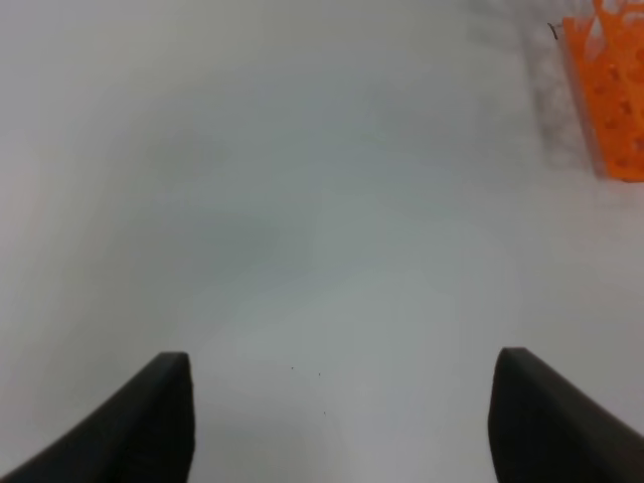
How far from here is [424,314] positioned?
369 mm

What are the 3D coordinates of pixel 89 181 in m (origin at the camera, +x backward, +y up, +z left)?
(-0.411, 0.043, 0.160)

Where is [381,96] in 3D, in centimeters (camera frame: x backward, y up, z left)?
(-45.8, 11.2, -4.0)

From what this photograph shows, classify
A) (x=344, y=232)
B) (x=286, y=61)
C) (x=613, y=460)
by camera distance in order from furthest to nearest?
(x=286, y=61) > (x=344, y=232) > (x=613, y=460)

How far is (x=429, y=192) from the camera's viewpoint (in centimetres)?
41.4

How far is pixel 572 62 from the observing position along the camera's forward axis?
1.575 feet

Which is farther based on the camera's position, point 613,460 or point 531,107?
point 531,107

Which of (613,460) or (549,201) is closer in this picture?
(613,460)

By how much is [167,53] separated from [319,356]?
0.270 metres

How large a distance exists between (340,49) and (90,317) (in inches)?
10.80

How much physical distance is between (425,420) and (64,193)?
27.0 cm

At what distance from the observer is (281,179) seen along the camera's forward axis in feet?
1.367

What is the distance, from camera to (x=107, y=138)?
43.0cm

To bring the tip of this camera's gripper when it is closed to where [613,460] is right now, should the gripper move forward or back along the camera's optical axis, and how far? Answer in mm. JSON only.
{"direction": "back", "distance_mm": 32}

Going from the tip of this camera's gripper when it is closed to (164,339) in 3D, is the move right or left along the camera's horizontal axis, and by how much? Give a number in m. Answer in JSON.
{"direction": "left", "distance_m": 0.099}

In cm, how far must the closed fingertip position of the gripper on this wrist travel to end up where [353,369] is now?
23.1

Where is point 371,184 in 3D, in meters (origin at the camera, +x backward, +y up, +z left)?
(-0.416, 0.042, -0.030)

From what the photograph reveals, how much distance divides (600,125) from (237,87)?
26.3 cm

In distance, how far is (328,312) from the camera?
368mm

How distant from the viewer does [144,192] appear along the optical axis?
0.408 m

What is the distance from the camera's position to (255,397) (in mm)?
341

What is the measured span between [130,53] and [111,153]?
0.096 m

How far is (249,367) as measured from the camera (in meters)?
0.349

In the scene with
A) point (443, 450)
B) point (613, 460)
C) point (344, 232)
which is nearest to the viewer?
point (613, 460)

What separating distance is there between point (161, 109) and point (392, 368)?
0.250m

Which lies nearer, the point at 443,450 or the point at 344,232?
the point at 443,450

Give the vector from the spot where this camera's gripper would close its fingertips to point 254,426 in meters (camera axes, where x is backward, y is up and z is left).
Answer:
(-0.209, -0.068, 0.044)
